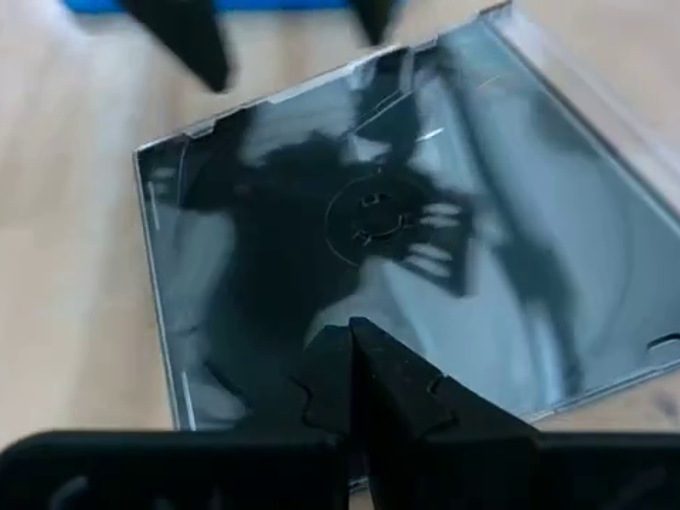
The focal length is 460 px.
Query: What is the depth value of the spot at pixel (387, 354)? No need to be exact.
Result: 3 inches
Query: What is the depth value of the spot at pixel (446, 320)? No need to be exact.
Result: 6 inches
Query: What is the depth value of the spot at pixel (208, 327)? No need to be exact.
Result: 6 inches
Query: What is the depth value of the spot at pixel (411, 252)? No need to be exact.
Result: 6 inches
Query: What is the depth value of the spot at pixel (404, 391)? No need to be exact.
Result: 3 inches
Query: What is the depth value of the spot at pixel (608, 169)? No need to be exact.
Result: 6 inches
